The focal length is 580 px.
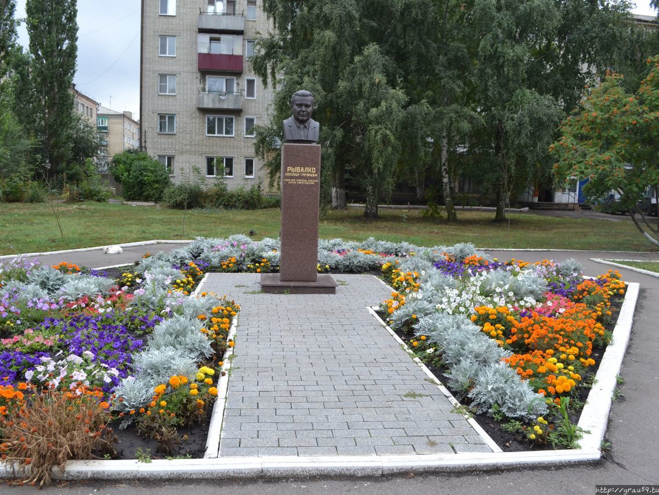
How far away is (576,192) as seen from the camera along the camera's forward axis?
42060mm

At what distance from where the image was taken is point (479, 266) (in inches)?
445

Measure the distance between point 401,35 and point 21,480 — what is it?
912 inches

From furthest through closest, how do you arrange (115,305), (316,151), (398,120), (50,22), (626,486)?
1. (50,22)
2. (398,120)
3. (316,151)
4. (115,305)
5. (626,486)

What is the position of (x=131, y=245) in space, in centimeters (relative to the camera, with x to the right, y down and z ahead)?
(-480, -4, 1405)

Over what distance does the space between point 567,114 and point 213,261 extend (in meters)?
19.5

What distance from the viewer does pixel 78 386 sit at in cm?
414

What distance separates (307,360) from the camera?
563cm

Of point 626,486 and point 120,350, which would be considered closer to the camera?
point 626,486

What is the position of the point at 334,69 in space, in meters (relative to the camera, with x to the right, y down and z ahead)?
(0.18, -6.91, 22.63)

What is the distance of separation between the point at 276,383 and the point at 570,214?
118 ft

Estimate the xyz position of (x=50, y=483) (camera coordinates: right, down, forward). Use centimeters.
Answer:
(-164, 138, 340)

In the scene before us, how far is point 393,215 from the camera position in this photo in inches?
1178

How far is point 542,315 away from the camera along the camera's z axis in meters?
6.84

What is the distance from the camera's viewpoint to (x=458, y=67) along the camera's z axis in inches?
973

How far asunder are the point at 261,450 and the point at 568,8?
25.6m

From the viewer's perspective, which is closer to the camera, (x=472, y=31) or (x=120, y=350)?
(x=120, y=350)

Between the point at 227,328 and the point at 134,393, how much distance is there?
218 cm

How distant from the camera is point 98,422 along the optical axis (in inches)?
150

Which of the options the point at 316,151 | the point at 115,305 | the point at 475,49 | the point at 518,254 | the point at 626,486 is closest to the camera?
the point at 626,486

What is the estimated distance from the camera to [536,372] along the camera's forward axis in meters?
5.04

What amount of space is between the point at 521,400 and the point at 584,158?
1322 cm
